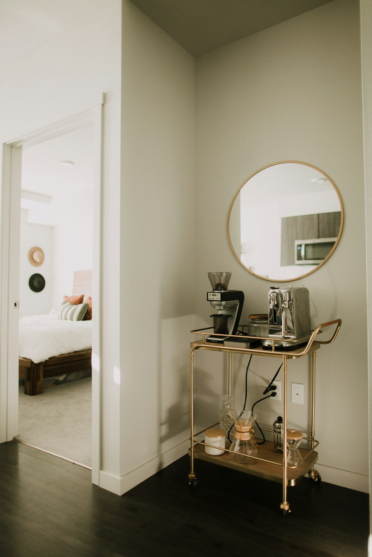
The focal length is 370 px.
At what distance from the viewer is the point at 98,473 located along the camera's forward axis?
2.01 metres

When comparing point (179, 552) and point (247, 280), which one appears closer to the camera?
point (179, 552)

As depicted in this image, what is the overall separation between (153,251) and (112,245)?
306mm

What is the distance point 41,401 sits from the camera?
3635mm

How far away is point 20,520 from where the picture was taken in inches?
66.7

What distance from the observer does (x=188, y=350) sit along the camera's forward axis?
8.34 ft

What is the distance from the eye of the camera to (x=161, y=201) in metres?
2.31

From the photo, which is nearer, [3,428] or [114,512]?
[114,512]

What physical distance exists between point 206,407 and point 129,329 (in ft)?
3.01

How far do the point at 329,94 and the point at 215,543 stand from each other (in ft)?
7.64

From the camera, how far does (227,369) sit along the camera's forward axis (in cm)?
243

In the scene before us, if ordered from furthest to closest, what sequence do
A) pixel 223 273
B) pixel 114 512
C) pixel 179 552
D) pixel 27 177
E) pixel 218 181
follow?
pixel 27 177 → pixel 218 181 → pixel 223 273 → pixel 114 512 → pixel 179 552

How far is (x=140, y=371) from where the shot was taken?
2105 mm

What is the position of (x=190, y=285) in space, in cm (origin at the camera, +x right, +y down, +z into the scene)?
(3, 5, 255)

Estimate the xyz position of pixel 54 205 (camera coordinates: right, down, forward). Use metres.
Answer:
(-2.45, -1.36, 6.84)

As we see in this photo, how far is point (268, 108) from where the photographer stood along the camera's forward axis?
2314 millimetres

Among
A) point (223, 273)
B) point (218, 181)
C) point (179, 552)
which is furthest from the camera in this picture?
point (218, 181)

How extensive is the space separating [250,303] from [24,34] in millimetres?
2293

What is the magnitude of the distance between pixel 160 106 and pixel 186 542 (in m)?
2.33

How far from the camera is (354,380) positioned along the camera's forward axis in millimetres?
1967

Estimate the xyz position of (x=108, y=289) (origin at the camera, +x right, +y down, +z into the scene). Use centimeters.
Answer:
(-43, 6, 202)

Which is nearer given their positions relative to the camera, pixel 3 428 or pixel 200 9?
pixel 200 9

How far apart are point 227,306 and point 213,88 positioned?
157 cm
